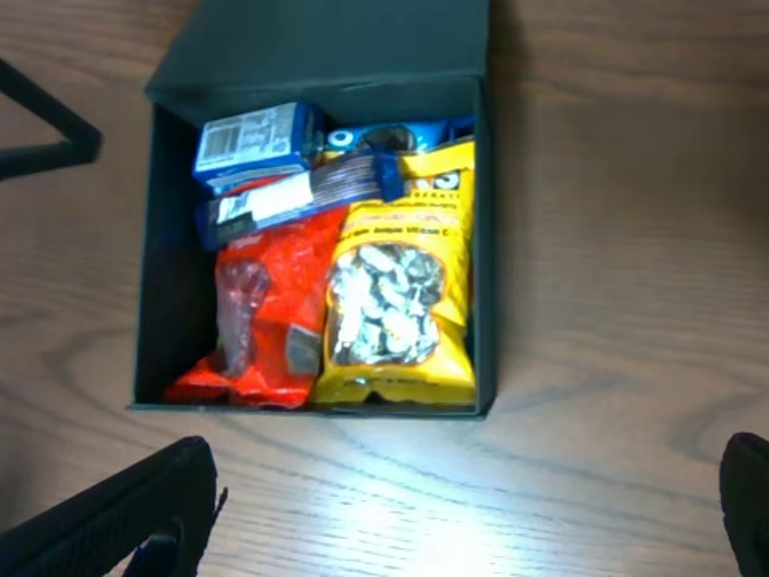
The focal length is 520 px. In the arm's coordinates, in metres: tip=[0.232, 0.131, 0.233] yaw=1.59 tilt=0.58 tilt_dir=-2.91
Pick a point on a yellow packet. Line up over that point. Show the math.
Yellow packet: pixel (394, 358)
Where the gripper would land: (513, 391)
Gap right in the image ~ -0.067 m
Gap up in the image ~ 0.021 m
Image right, in the arm's axes = (cos(yaw), sin(yaw)) = (cos(1.59), sin(1.59)) = (-0.019, 1.000)
Image up, in the arm's axes = (-sin(yaw), cos(yaw)) = (-1.000, -0.019)
Move = gap right * image right + gap up * image up = -0.067 * (-0.019, 1.000) + 0.021 * (-1.000, -0.019) = (-0.020, -0.067) m
Target = tip + move = (0.232, 0.131) + (-0.020, -0.067) = (0.212, 0.064) m
Length of the move = sqrt((-0.020)**2 + (-0.067)**2) = 0.070 m
Lined up to begin with (within 0.02 m)? 0.070 >= 0.02, so no
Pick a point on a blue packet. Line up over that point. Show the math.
Blue packet: pixel (263, 143)
Where the gripper would land: (513, 391)
Gap right in the image ~ -0.139 m
Gap up in the image ~ 0.143 m
Image right, in the arm's axes = (cos(yaw), sin(yaw)) = (cos(1.59), sin(1.59)) = (-0.019, 1.000)
Image up, in the arm's axes = (-sin(yaw), cos(yaw)) = (-1.000, -0.019)
Move = gap right * image right + gap up * image up = -0.139 * (-0.019, 1.000) + 0.143 * (-1.000, -0.019) = (-0.140, -0.142) m
Target = tip + move = (0.232, 0.131) + (-0.140, -0.142) = (0.092, -0.011) m
Length of the move = sqrt((-0.140)**2 + (-0.142)**2) = 0.199 m
Lined up to begin with (within 0.02 m)? 0.199 >= 0.02, so no
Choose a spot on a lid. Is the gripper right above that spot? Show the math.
Lid: pixel (257, 45)
Where the gripper would land: (513, 391)
Gap right in the image ~ -0.146 m
Gap up in the image ~ 0.203 m
Image right, in the arm's axes = (cos(yaw), sin(yaw)) = (cos(1.59), sin(1.59)) = (-0.019, 1.000)
Image up, in the arm's axes = (-sin(yaw), cos(yaw)) = (-1.000, -0.019)
Move = gap right * image right + gap up * image up = -0.146 * (-0.019, 1.000) + 0.203 * (-1.000, -0.019) = (-0.200, -0.150) m
Target = tip + move = (0.232, 0.131) + (-0.200, -0.150) = (0.032, -0.019) m
Length of the move = sqrt((-0.200)**2 + (-0.150)**2) = 0.250 m
Lined up (within 0.02 m)? 0.250 >= 0.02, so no
